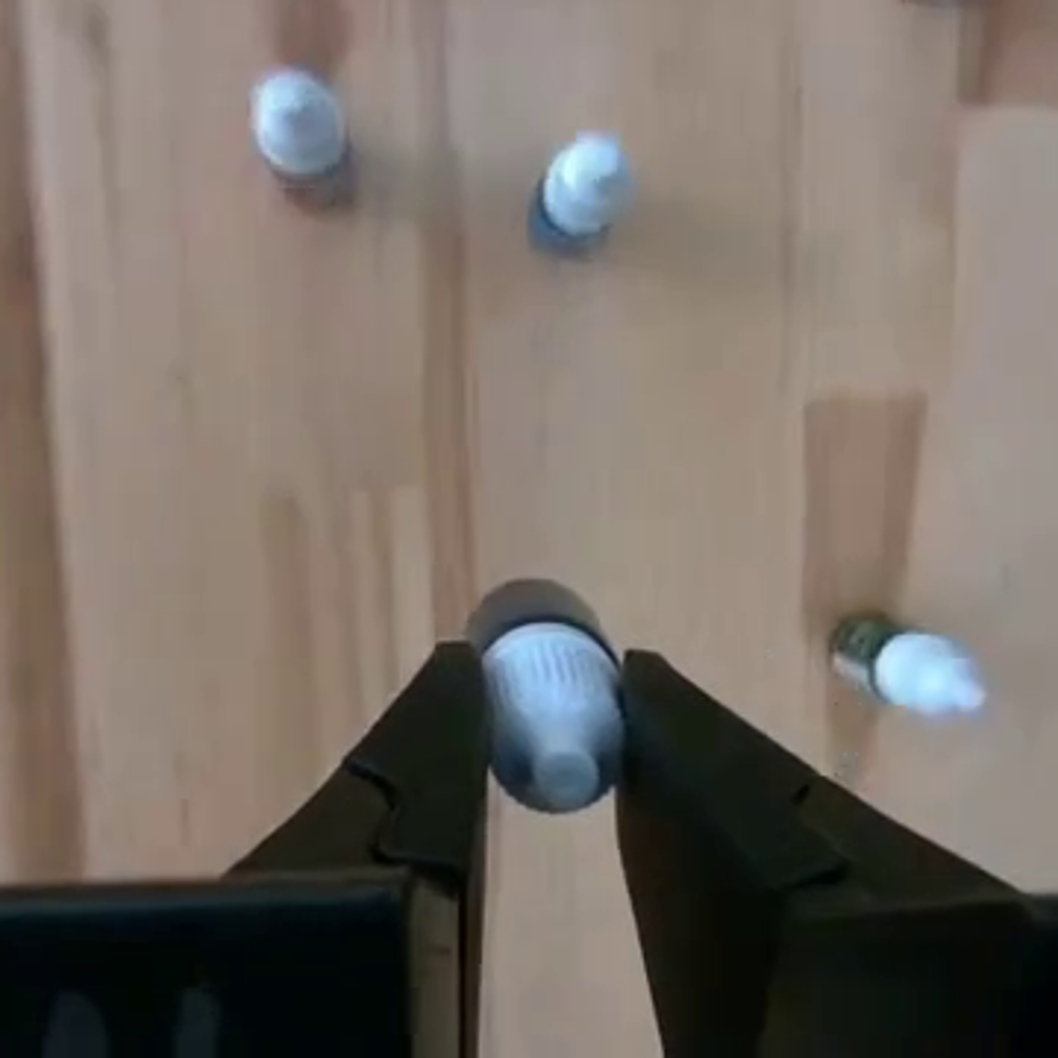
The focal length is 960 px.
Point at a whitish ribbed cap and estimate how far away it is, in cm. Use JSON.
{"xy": [301, 142], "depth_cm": 18.1}
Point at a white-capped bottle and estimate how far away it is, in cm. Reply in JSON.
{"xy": [903, 662], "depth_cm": 20.7}
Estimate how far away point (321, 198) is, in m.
0.22
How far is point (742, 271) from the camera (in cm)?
22.7
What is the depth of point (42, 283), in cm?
21.6
